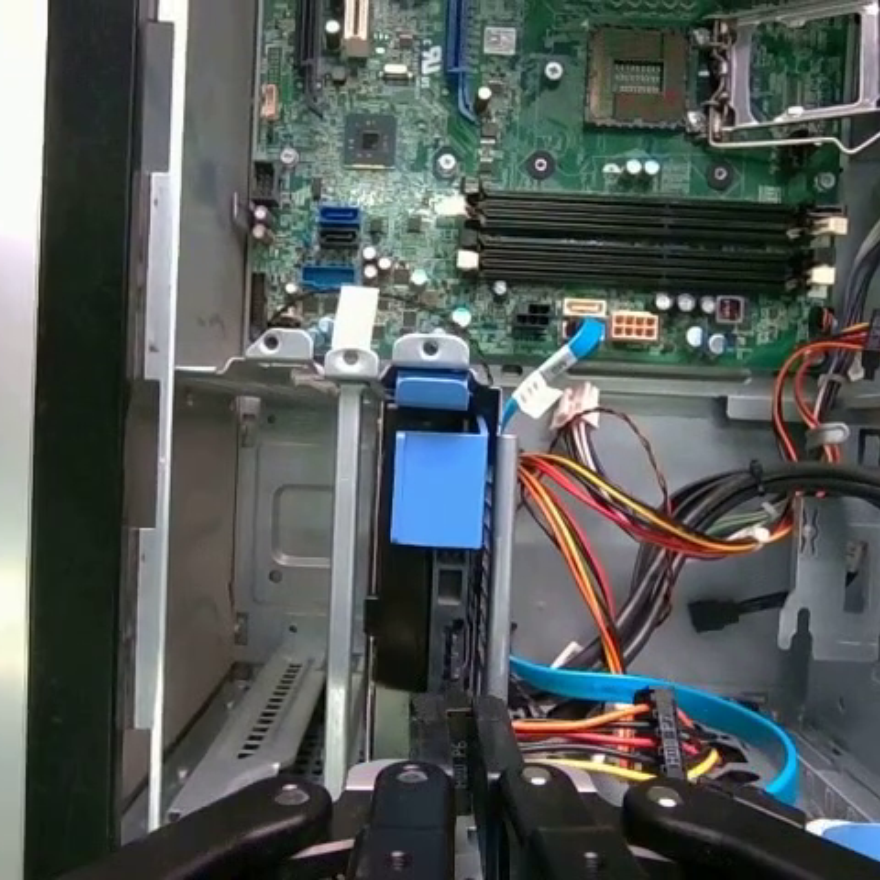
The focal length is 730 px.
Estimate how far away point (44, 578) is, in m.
0.15
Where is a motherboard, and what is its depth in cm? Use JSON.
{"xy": [497, 164], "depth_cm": 30.2}
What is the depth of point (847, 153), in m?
0.28
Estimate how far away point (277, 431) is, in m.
0.32
